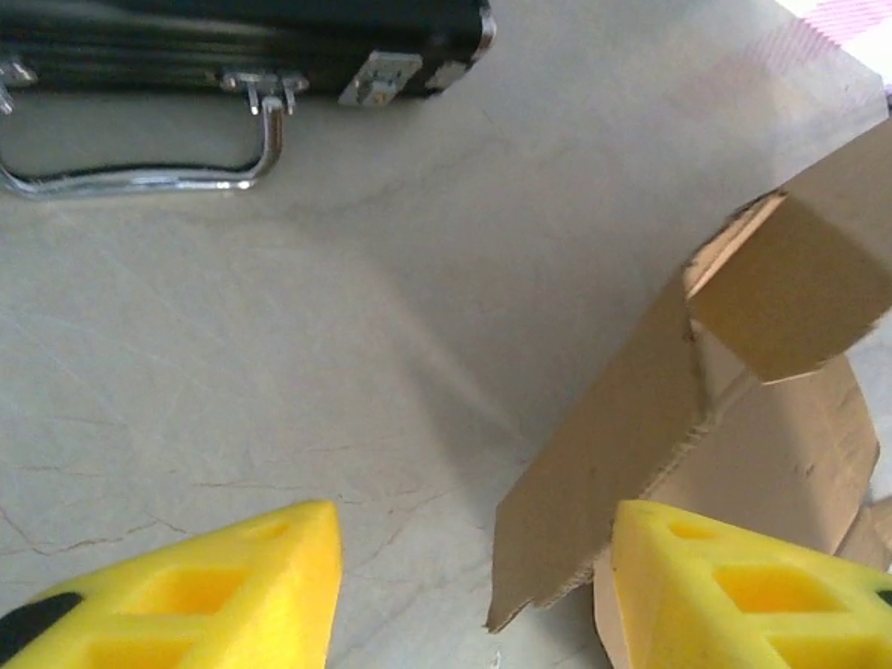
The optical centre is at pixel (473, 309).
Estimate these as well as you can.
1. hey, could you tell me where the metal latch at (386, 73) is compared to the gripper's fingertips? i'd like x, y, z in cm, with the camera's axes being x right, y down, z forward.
(-3.9, -13.8, 16.5)
